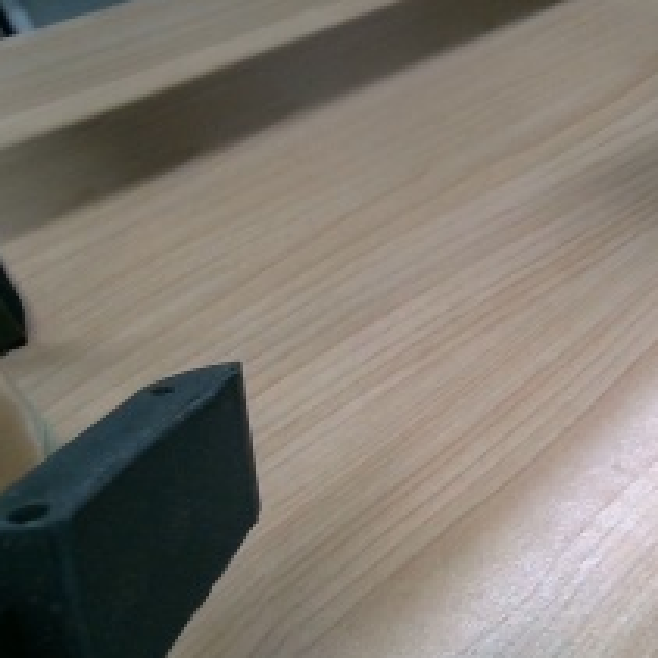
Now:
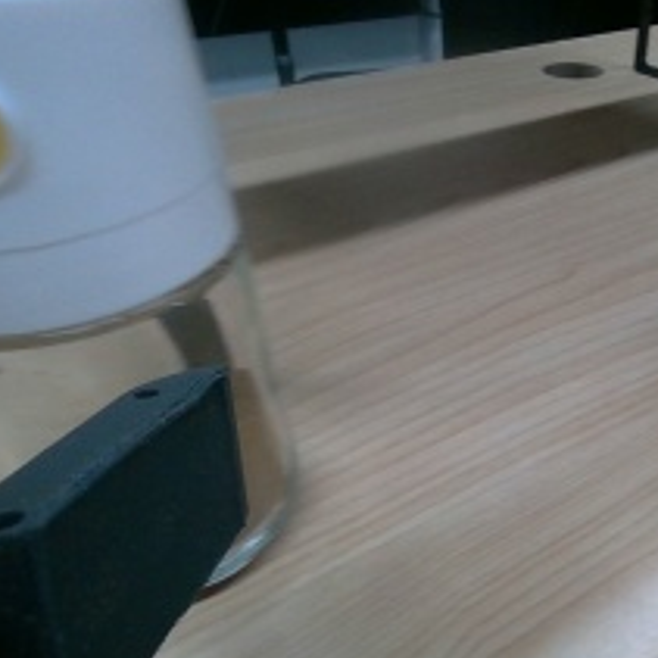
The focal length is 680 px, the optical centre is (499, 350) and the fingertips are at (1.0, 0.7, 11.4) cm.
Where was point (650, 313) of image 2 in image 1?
[510, 204]
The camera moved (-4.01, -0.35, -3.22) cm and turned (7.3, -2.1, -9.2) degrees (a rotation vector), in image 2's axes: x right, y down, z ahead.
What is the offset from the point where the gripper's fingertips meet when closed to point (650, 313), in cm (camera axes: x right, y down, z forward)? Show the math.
Same point in image 1: (510, 204)
Lens distortion: small
With the camera's turn undone = (510, 204) rotated by (-7.3, 2.1, 9.2) degrees = (550, 298)
Shift in x = 550 - 650 = -100 px
Pixels from centre = 550 - 499 = 51 px
Depth = (focal length · move right - pixels from centre · move ahead) / shift = (680 · (-4.01) - 51 · (-3.22)) / (-100) = (-2726.8 - (-164.22)) / (-100) = -2562.58 / (-100) = 25.6 cm
Right of the camera = (x - centre x) · depth / focal length = (650 - 499) · 25.6 / 680 = 5.7 cm
Down from the camera = (y - centre y) · depth / focal length = (313 - 350) · 25.6 / 680 = -1.4 cm
Offset = (right, down, depth) - fingertips = (5.7, -1.4, 25.6) - (1.0, 0.7, 11.4) = (4.7, -2.1, 14.2) cm
Between the fingers? no
